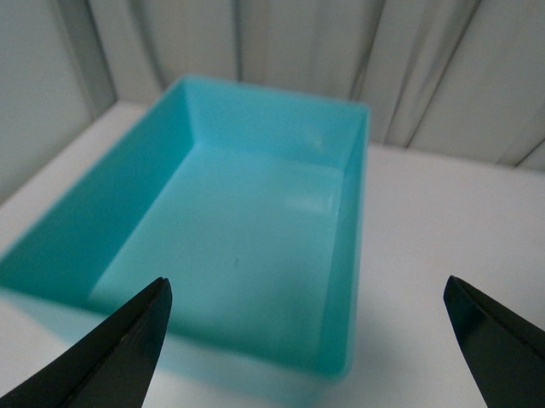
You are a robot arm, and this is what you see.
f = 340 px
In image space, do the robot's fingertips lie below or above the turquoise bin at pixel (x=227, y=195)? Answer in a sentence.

The robot's fingertips appear below the turquoise bin at pixel (x=227, y=195) in the image.

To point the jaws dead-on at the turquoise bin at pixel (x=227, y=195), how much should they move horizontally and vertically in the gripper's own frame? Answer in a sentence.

It's 6.4 cm to the left and 12.9 cm down in the gripper's frame.

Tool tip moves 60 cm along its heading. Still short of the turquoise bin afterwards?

no

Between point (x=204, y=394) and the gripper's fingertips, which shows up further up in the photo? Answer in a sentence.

In the photo, the gripper's fingertips appear further up.

